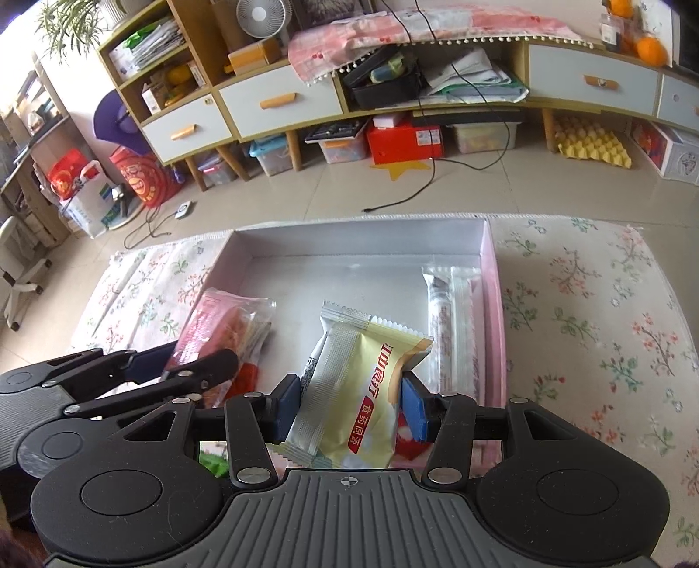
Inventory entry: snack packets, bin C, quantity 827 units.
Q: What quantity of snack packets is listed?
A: The listed quantity is 827 units.
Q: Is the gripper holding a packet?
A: Yes, the gripper is holding a packet between its jaws.
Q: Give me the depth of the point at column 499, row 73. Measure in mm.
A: 691 millimetres, roughly.
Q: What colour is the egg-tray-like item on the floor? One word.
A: Yellow
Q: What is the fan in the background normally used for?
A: Blowing air to cool people
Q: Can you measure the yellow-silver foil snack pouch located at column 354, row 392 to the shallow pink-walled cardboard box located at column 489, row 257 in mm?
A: My estimate is 168 millimetres.
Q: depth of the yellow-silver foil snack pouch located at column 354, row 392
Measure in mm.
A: Looks like 134 millimetres.
